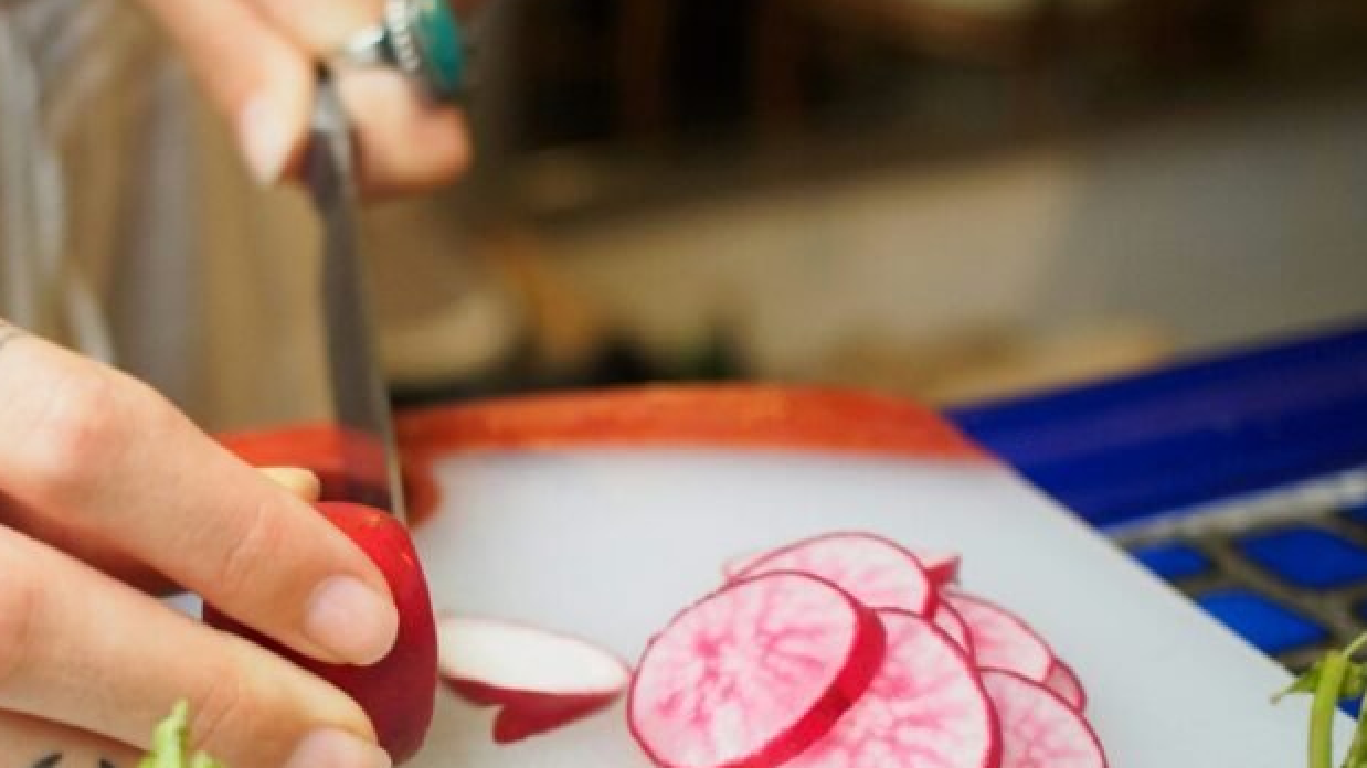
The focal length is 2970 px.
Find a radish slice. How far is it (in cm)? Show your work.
Location: (751, 676)
Edges: (639, 742), (869, 610)
Span in the image = √((869 - 639)² + (742 - 610)²) = 265 px
Physical span ≈ 4.1 cm
Depth = focal length · physical span / span in the image = 2970 · 4.1 / 265 = 46.0 cm
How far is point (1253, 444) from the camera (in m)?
0.571
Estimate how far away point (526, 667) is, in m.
0.479
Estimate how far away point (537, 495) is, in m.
0.535
